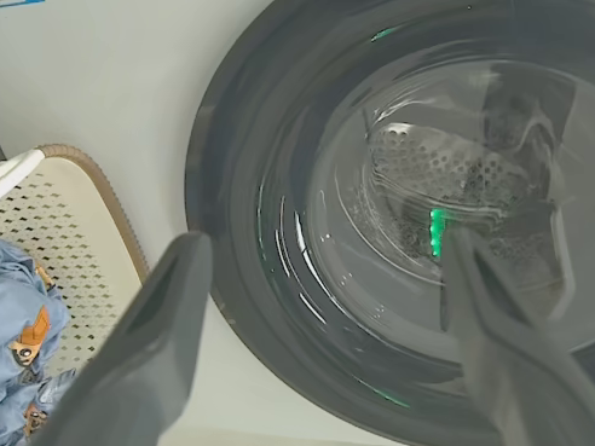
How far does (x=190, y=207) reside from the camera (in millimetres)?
496

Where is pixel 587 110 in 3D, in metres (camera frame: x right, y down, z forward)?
(0.215, -0.083, 0.429)

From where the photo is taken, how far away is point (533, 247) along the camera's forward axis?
1.680 ft

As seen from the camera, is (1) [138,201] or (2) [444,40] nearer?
(2) [444,40]

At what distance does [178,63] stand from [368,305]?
0.917 feet

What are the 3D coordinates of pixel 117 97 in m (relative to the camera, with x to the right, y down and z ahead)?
(-0.149, -0.104, 0.491)

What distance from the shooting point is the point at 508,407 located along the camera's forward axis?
0.08m

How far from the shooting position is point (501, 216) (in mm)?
509

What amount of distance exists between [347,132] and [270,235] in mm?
109

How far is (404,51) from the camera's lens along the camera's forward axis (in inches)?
16.19

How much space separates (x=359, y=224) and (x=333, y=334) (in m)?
0.10

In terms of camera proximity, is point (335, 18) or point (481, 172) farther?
point (481, 172)

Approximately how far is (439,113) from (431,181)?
7.2 centimetres

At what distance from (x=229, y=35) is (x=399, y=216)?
22.3cm

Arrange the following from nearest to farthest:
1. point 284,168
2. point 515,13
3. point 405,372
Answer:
point 515,13 < point 284,168 < point 405,372

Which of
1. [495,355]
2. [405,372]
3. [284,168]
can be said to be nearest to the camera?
[495,355]

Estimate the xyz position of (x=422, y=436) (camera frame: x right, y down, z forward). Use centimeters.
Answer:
(12.0, 20.4, 57.6)

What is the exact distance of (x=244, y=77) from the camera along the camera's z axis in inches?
16.72

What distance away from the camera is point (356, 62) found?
419 mm

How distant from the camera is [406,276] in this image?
58.4cm

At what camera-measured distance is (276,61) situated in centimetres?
41.5
